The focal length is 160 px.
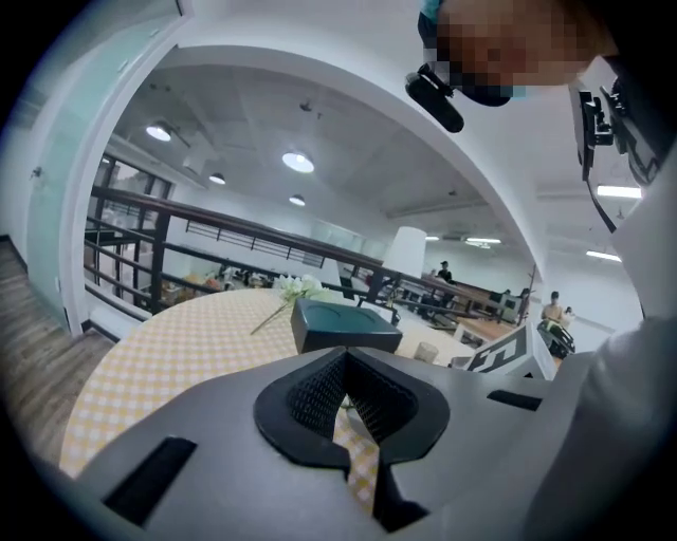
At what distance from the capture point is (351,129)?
7.519 ft

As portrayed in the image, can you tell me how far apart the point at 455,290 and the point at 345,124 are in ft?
9.836

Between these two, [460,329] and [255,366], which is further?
[460,329]

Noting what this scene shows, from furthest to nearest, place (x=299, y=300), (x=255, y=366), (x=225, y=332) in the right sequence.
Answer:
(x=299, y=300) > (x=225, y=332) > (x=255, y=366)

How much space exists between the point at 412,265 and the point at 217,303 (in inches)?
23.22

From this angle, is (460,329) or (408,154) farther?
(408,154)

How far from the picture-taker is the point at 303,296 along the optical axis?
0.463 metres

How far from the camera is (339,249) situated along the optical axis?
88.3cm

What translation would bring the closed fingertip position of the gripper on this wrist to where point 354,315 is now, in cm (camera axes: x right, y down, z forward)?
(2.7, 6.2, 27.3)

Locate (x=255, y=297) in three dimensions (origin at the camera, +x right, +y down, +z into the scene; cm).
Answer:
(-25.3, 8.6, 44.0)

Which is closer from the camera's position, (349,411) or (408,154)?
(349,411)

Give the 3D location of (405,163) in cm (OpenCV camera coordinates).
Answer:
(134.3, -218.4, 282.2)

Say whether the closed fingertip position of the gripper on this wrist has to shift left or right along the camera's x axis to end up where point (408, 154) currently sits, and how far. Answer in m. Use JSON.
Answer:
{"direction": "right", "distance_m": 1.297}

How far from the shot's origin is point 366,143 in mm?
2565

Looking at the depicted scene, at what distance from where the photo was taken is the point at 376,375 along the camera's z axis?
0.253ft

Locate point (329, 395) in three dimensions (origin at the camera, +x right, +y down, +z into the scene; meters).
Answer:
(-0.007, 0.078, 0.082)

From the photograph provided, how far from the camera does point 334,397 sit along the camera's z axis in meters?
0.087

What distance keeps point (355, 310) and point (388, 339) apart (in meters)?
0.119

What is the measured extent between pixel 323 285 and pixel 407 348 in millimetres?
571

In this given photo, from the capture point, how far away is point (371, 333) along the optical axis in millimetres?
315

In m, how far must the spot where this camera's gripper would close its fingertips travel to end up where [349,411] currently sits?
0.161

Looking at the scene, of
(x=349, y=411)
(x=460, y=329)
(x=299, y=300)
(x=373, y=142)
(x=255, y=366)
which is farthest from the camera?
(x=373, y=142)

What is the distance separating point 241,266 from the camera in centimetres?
75.2

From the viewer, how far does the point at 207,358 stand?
0.580ft

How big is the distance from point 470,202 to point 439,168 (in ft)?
4.474

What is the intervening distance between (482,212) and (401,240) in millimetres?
4615

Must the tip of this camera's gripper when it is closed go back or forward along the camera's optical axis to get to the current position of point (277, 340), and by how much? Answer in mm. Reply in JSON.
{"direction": "forward", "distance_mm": 178}
